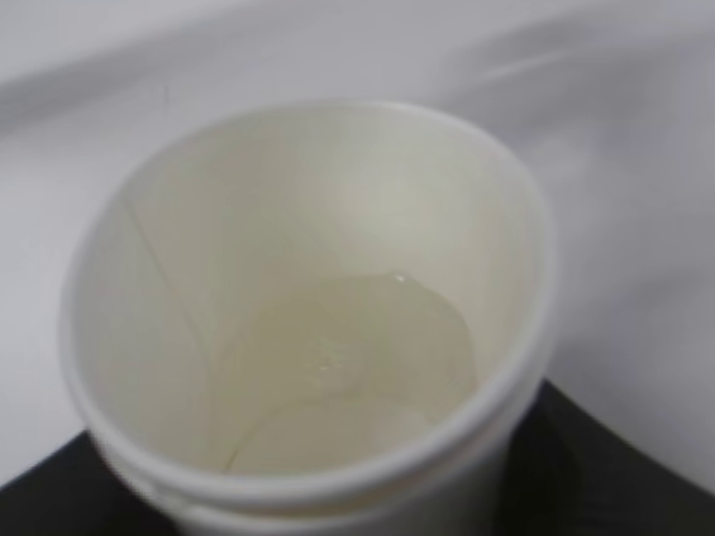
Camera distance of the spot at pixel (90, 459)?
approx. 8.1 cm
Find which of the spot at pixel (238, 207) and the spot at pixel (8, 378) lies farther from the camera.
the spot at pixel (8, 378)
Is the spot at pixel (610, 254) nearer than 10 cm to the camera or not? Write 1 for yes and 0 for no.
0
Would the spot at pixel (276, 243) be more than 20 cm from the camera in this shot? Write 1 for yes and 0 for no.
0
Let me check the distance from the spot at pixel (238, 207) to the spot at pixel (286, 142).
approx. 1.6 cm
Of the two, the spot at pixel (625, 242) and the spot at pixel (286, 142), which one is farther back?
the spot at pixel (625, 242)
